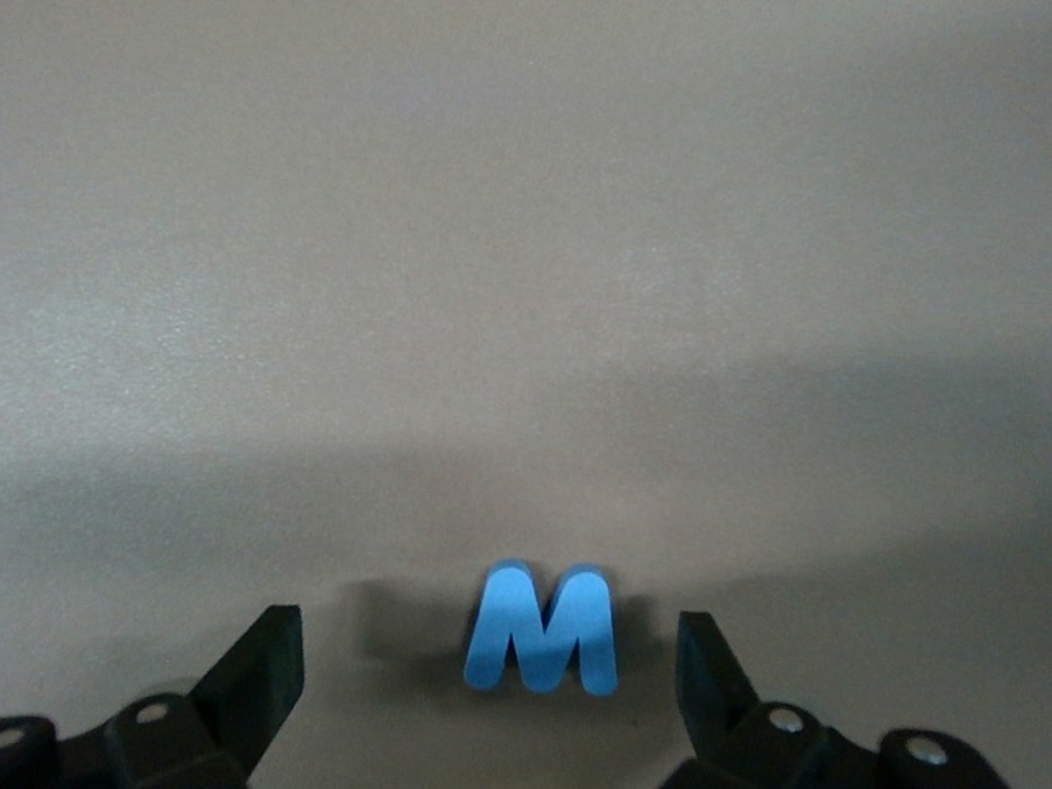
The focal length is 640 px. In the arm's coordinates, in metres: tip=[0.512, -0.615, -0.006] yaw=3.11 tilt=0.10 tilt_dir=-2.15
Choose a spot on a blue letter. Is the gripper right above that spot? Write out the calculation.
Blue letter: pixel (579, 623)
Spot straight below the gripper: (491, 642)
Offset right in the image ≈ 0.023 m
Offset up in the image ≈ 0.007 m
Image right, in the arm's axes = (cos(yaw), sin(yaw)) = (cos(3.11), sin(3.11)) = (-1.000, 0.032)
Image up, in the arm's axes = (-sin(yaw), cos(yaw)) = (-0.032, -1.000)
Move = offset right × image right + offset up × image up = 0.023 × (-1.000, 0.032) + 0.007 × (-0.032, -1.000) = (-0.023, -0.006) m
New position = tip + move = (0.512, -0.615) + (-0.023, -0.006) = (0.489, -0.621) m
Distance to move = √((-0.023)² + (-0.006)²) = 0.024 m
Lined up (within 0.02 m)? 0.024 ≥ 0.02, so no
